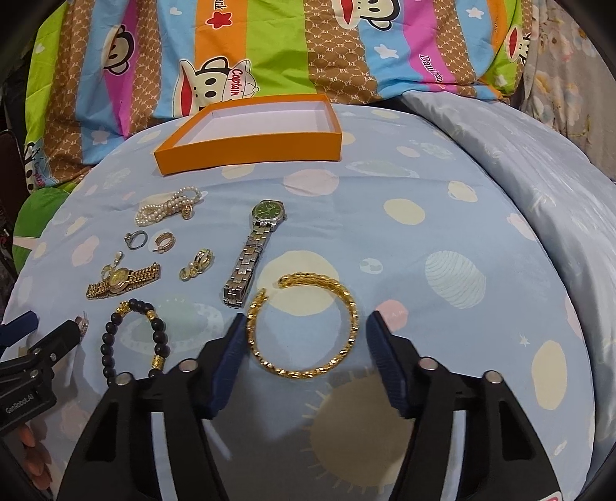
(1) What is the depth value of the point at (x=332, y=364)?
A) 7.3 cm
B) 10.7 cm
Solution: B)
(2) Quick one: depth of the point at (x=230, y=228)?
A) 9.9 cm
B) 5.8 cm
C) 16.9 cm
Solution: C)
(3) How much distance lies between the point at (x=409, y=177) and the point at (x=230, y=228), point to point?
A) 17.4 cm
B) 8.4 cm
Solution: A)
(4) Checking: how far is the point at (x=319, y=270) from the point at (x=332, y=364)?
A) 5.7 cm
B) 9.5 cm
C) 3.5 cm
D) 15.7 cm
Solution: A)
(5) Depth reading at the point at (x=319, y=270)?
A) 30.9 cm
B) 14.4 cm
Solution: B)
